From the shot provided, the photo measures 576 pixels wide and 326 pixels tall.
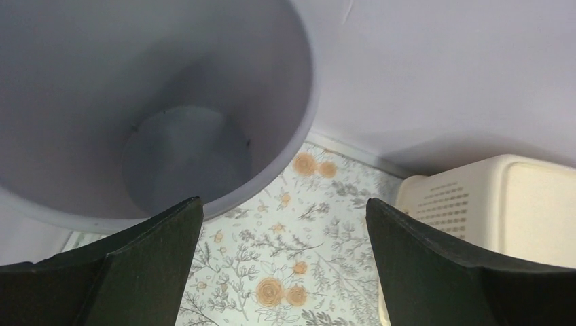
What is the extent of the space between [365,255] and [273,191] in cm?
18.0

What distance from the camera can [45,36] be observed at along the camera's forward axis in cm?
22.5

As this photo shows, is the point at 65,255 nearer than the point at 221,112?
Yes

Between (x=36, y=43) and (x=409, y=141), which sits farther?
(x=409, y=141)

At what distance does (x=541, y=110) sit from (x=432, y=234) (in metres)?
0.328

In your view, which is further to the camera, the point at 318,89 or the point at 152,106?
the point at 152,106

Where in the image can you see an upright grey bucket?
(170, 88)

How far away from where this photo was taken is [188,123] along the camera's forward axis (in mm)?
458

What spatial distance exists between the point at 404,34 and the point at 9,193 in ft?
1.050

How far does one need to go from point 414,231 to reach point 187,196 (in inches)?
15.05

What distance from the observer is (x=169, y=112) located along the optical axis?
0.455 metres

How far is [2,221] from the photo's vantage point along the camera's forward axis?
317 mm

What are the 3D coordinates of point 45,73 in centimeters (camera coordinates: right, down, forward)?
(-19.6, -7.4, 23.2)

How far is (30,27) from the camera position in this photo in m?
0.212

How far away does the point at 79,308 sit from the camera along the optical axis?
0.063 metres

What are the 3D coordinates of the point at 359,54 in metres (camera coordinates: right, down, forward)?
(0.077, -0.123, 0.321)

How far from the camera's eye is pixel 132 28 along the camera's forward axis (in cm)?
27.9

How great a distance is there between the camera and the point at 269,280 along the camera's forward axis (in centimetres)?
42.3
